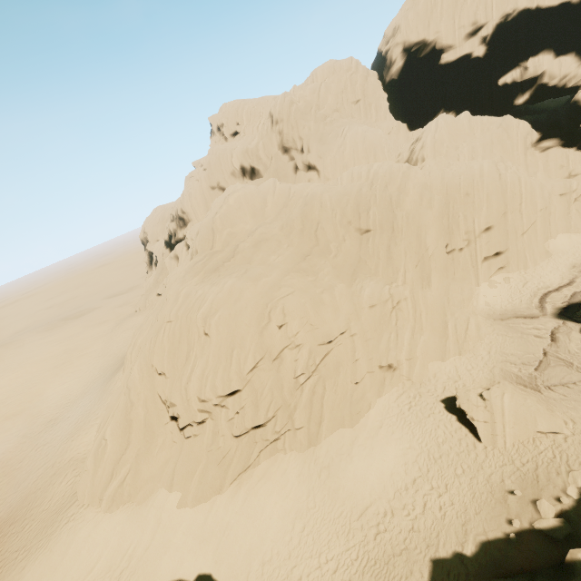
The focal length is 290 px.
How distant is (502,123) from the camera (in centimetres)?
3469

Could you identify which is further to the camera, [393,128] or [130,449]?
[393,128]

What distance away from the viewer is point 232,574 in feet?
45.9

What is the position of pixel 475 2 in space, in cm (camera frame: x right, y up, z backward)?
(2363, 3687, -3716)

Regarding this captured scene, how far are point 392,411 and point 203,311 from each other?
546 inches

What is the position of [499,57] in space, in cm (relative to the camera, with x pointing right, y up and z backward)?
(2636, 2933, -3659)

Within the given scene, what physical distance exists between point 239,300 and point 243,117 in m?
41.8

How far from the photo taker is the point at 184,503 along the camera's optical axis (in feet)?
52.3

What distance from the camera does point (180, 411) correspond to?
54.2 feet

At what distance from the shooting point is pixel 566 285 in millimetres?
24656

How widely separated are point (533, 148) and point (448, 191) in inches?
669

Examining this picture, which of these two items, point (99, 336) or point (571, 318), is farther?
point (99, 336)

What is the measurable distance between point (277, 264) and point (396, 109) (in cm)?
4195

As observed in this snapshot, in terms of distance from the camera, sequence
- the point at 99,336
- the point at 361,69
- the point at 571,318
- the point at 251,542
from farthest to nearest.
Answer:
1. the point at 361,69
2. the point at 99,336
3. the point at 571,318
4. the point at 251,542

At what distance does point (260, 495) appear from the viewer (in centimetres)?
1606

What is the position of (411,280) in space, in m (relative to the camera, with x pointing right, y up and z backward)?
(9.74, 0.77, -23.34)

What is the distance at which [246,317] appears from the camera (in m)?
16.7

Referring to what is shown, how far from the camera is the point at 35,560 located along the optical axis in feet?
50.6

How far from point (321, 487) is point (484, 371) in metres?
13.1

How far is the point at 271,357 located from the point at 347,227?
14821mm

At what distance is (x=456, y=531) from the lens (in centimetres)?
1306

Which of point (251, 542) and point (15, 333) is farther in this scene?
point (15, 333)

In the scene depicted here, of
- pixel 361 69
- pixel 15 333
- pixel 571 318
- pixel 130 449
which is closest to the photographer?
pixel 130 449
